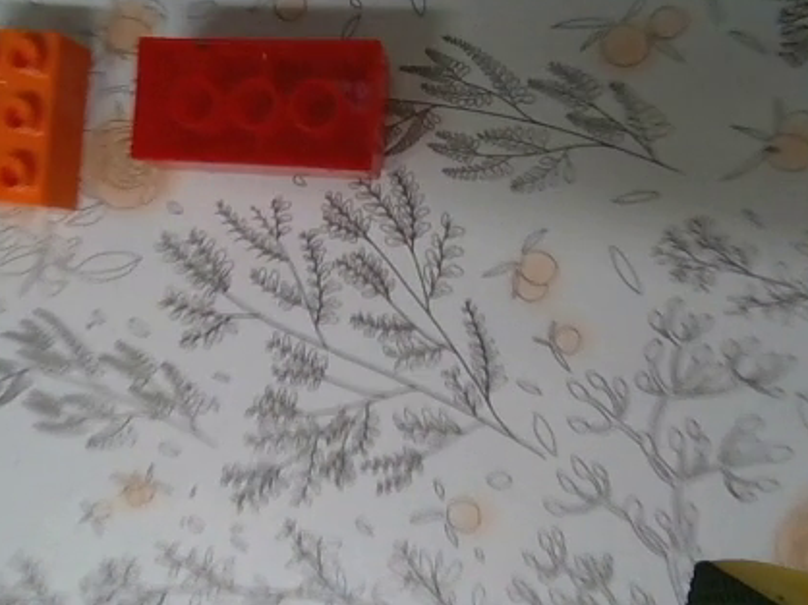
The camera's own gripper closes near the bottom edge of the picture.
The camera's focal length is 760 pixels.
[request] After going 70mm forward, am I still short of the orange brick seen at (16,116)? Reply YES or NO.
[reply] YES
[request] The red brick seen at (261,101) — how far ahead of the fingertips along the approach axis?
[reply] 12.5cm
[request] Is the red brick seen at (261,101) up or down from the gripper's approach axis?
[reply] up
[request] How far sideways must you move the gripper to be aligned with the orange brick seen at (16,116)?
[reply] left: 8.2cm
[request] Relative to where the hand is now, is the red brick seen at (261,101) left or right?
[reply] left
